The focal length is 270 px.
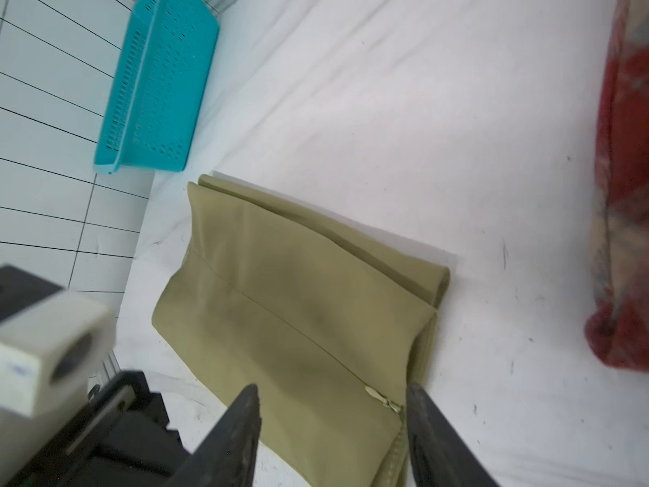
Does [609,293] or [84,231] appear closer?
[609,293]

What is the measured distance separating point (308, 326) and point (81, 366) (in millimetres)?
152

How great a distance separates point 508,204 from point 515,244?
0.078 ft

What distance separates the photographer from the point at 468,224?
17.8cm

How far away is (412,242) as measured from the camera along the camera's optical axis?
202 millimetres

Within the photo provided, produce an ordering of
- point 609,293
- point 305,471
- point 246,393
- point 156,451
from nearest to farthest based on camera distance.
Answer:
point 246,393, point 609,293, point 156,451, point 305,471

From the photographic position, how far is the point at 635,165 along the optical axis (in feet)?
0.391

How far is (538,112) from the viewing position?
162mm

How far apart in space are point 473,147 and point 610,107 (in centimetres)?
6.7

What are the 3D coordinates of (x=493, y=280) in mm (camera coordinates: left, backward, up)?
(-104, -164, -21)

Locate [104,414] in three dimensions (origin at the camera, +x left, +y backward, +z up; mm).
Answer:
(118, -150, -86)

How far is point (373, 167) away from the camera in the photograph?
237mm

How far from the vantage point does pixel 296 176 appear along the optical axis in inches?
11.97

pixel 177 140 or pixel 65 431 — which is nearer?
pixel 65 431

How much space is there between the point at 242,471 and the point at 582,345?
0.539ft

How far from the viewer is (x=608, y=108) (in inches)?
5.12

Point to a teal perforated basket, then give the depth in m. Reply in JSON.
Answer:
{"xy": [155, 84], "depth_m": 0.450}

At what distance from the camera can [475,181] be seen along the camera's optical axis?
7.08 inches
